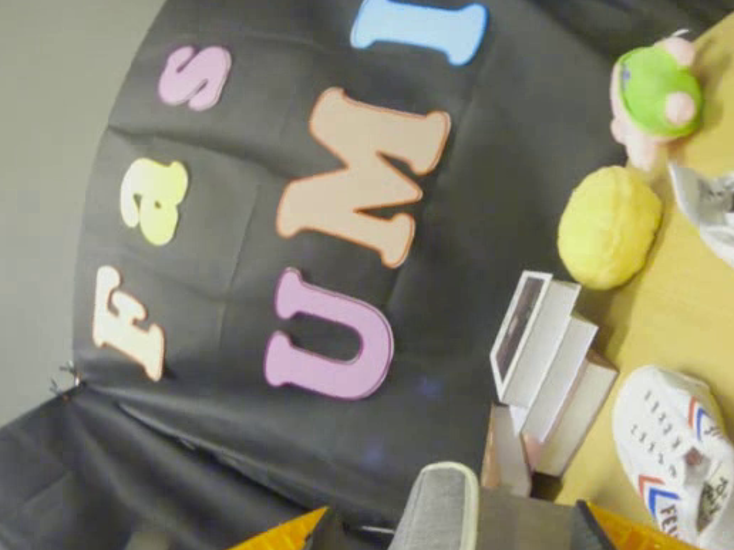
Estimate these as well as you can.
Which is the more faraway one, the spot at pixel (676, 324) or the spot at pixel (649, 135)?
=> The spot at pixel (649, 135).
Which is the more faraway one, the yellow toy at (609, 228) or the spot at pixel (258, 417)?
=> The spot at pixel (258, 417).
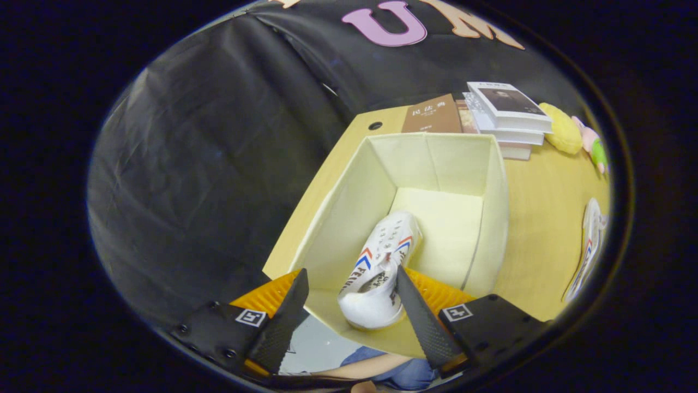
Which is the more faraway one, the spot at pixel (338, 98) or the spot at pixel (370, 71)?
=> The spot at pixel (338, 98).
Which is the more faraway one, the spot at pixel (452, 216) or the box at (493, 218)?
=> The spot at pixel (452, 216).
